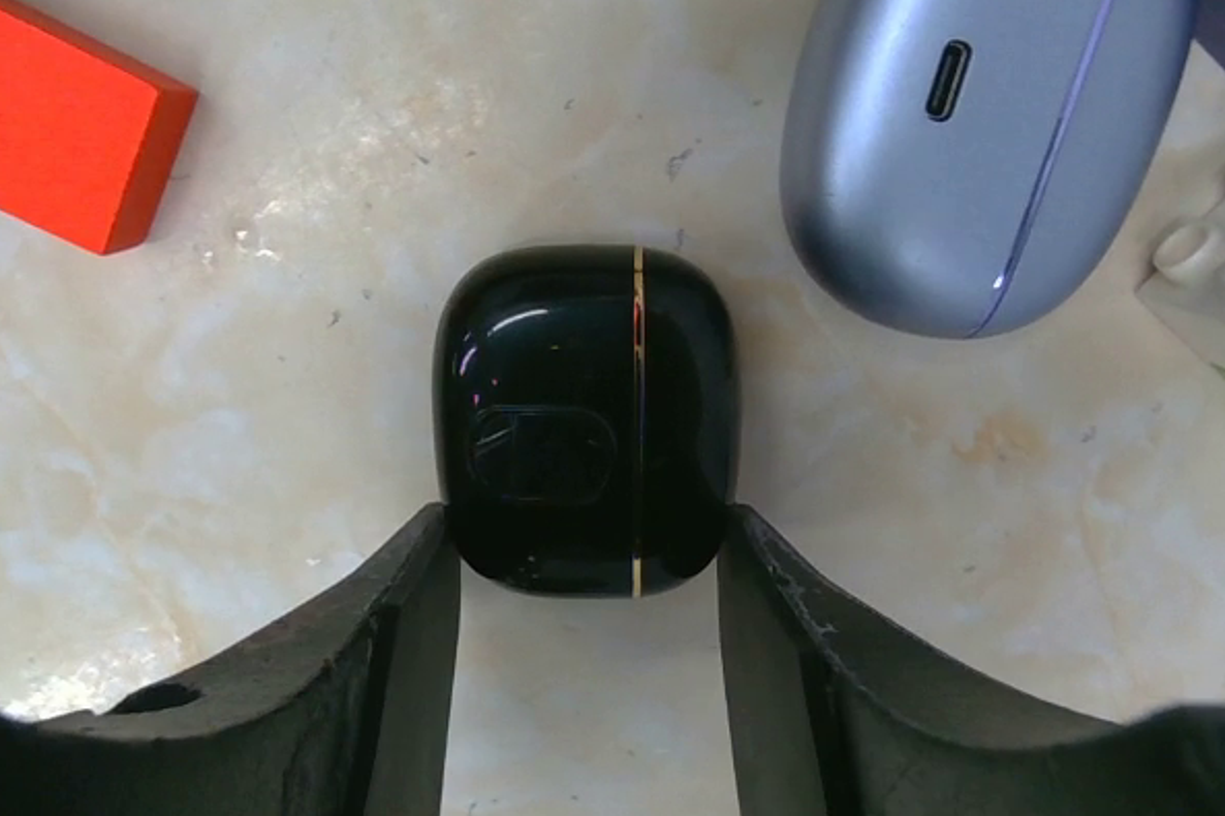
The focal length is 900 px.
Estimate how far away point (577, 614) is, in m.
0.16
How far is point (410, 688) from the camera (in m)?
0.10
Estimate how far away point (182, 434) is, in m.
0.15
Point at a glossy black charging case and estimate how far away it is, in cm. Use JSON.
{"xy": [583, 341], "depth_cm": 12.3}
